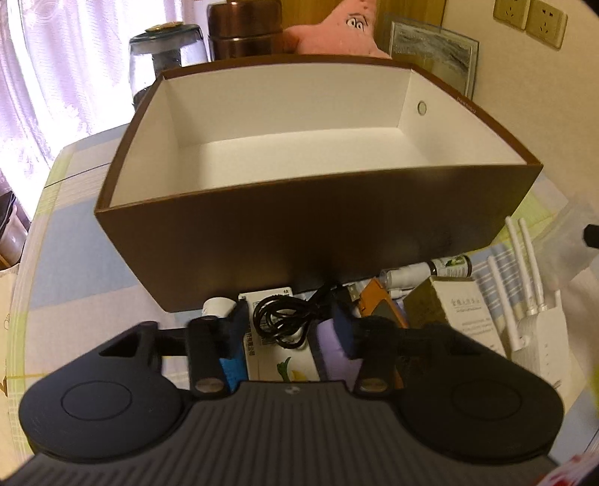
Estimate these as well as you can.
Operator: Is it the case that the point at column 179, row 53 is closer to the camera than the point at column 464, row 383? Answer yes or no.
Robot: no
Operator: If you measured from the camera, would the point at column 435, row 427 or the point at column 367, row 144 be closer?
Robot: point at column 435, row 427
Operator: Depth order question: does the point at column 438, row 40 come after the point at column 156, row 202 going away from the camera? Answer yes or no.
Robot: yes
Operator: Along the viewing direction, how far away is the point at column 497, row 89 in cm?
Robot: 41.2
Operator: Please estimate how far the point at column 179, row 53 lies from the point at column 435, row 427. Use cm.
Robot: 42.7
